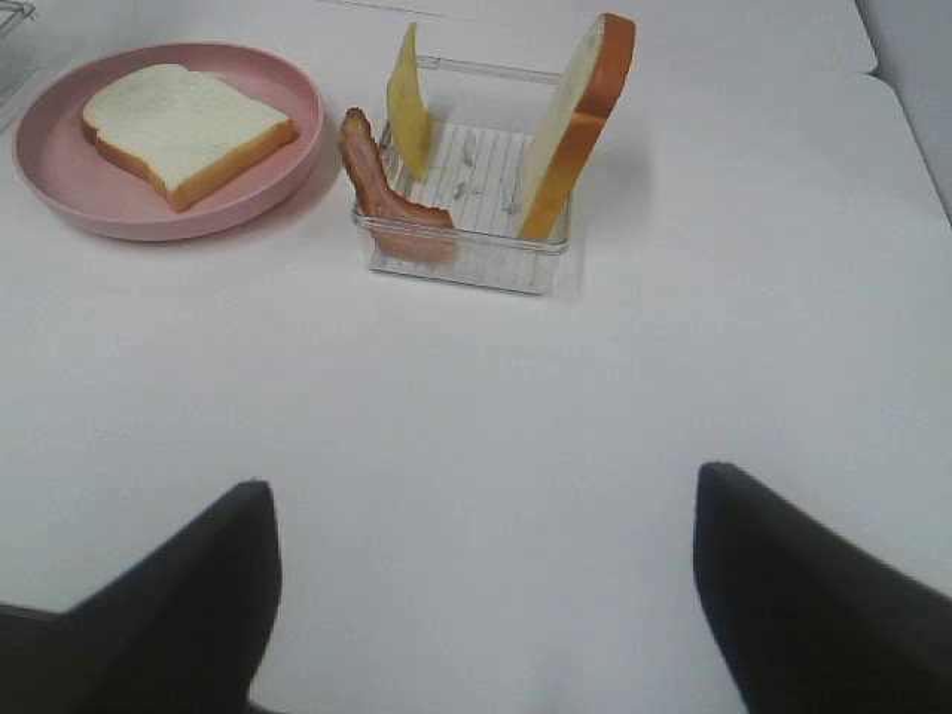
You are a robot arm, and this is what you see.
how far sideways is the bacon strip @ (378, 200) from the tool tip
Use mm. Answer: Laterally, the bacon strip @ (378, 200) lies away from the gripper tips by 52 mm left.
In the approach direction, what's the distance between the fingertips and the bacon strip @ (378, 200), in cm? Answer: The fingertips would draw even with the bacon strip @ (378, 200) after a forward move of 35 cm.
